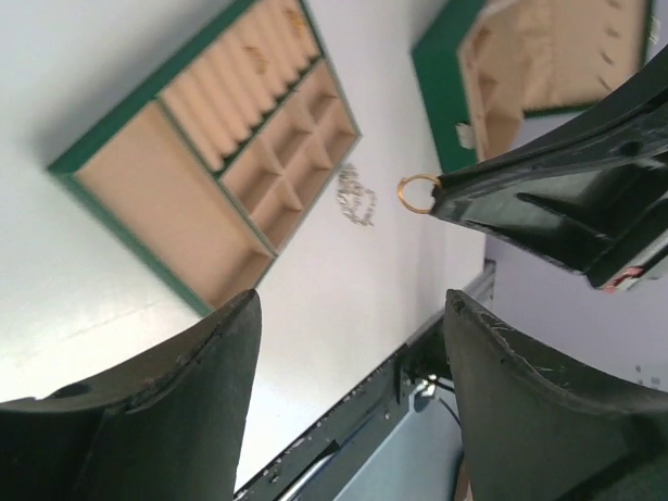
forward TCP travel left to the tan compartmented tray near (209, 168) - 5.8 inches
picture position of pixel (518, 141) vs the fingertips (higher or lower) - Higher
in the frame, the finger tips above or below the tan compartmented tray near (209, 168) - Below
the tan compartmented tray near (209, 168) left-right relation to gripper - Left
